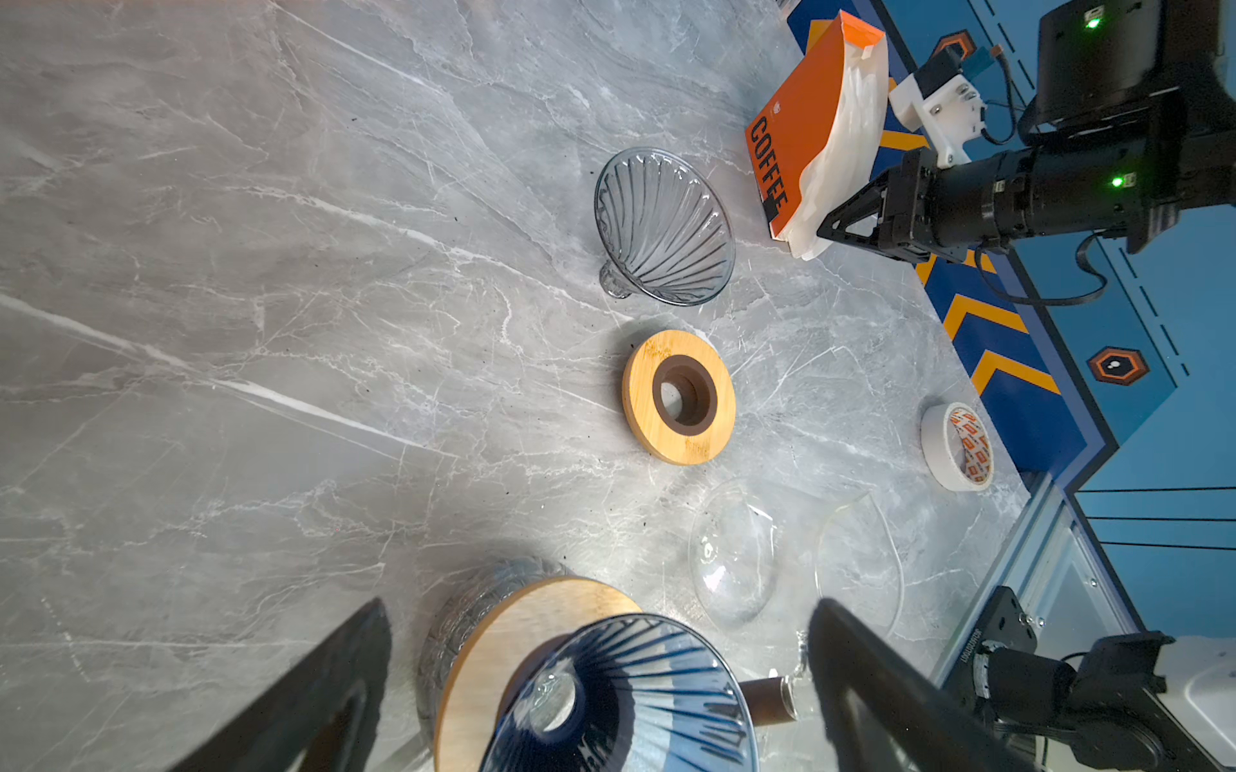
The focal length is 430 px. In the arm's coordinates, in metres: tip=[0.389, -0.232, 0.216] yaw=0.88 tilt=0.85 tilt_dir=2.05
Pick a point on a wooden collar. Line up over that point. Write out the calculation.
Wooden collar: pixel (509, 642)
Where the gripper would land: (467, 559)
Error right in the picture: about 0.003 m
Error up in the picture: about -0.021 m
Picture right, in the arm's axes = (cos(yaw), sin(yaw)) = (cos(0.88), sin(0.88)) = (0.637, 0.771)
Picture up, in the arm's axes = (-sin(yaw), cos(yaw)) = (-0.771, 0.637)
Move = error right * picture right + error up * picture up = 0.003 * (0.637, 0.771) + (-0.021) * (-0.771, 0.637) = (0.018, -0.011) m
New position = tip + move = (0.389, -0.232) + (0.018, -0.011) = (0.407, -0.243) m
Distance to move = sqrt(0.018^2 + (-0.011)^2) = 0.021 m
Already lined up (within 0.02 m)? 0.021 >= 0.02, so no
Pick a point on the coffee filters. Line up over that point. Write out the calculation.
Coffee filters: pixel (844, 134)
Where the gripper would land: (467, 559)
Error right in the picture: about 0.284 m
Error up in the picture: about 0.328 m
Picture right, in the arm's axes = (cos(yaw), sin(yaw)) = (cos(0.88), sin(0.88)) = (0.637, 0.771)
Picture up, in the arm's axes = (-sin(yaw), cos(yaw)) = (-0.771, 0.637)
Move = error right * picture right + error up * picture up = 0.284 * (0.637, 0.771) + 0.328 * (-0.771, 0.637) = (-0.072, 0.428) m
New position = tip + move = (0.389, -0.232) + (-0.072, 0.428) = (0.317, 0.196) m
Distance to move = sqrt((-0.072)^2 + 0.428^2) = 0.434 m
Already lined up (within 0.02 m)? 0.434 >= 0.02, so no
